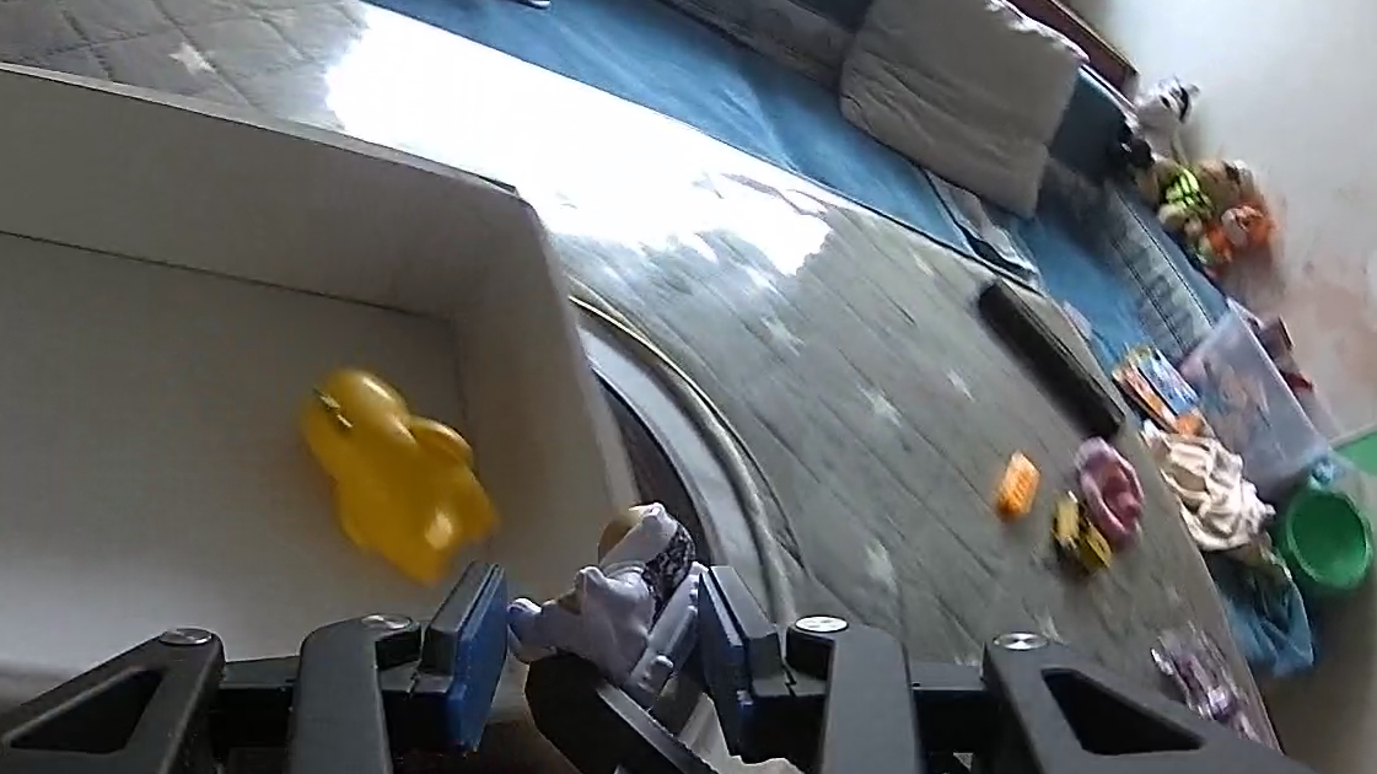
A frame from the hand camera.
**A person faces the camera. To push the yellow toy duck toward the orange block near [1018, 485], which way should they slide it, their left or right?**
left

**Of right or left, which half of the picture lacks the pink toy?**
left

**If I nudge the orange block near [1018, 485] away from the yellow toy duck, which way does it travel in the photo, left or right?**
right

